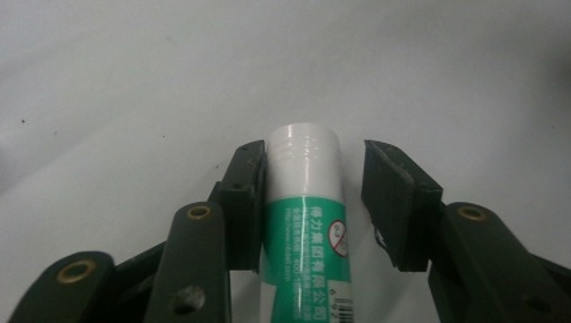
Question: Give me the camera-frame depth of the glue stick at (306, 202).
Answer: Roughly 8.2 cm.

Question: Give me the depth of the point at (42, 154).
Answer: Roughly 11.9 cm.

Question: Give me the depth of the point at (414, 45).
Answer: Roughly 15.1 cm.

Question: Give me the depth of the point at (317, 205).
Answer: Roughly 8.1 cm.

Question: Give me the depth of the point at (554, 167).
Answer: Roughly 11.6 cm.

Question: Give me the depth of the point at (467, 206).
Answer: Roughly 6.8 cm.

